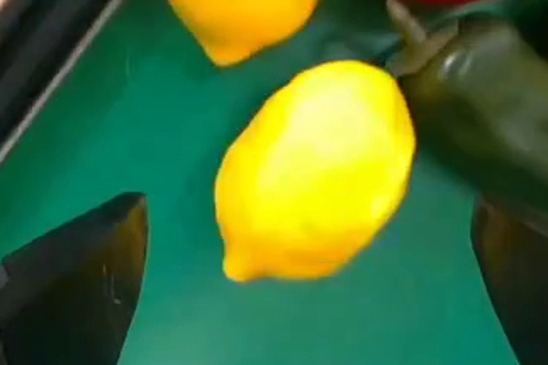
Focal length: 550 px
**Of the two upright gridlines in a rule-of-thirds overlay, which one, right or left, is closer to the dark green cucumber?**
right

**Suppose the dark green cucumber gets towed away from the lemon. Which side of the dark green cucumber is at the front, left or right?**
right

